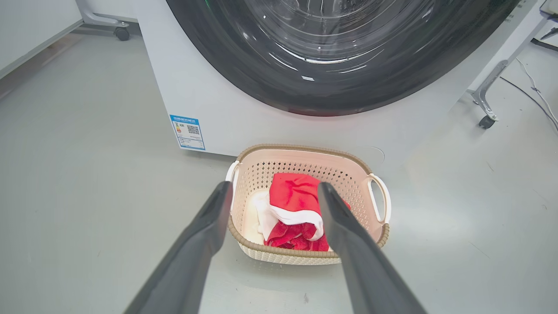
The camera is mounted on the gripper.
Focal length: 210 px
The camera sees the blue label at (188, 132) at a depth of 51 cm.
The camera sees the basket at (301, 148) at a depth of 45 cm.
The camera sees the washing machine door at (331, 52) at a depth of 35 cm.
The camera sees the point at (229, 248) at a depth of 44 cm.
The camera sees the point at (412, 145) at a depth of 47 cm.
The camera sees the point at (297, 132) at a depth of 47 cm.
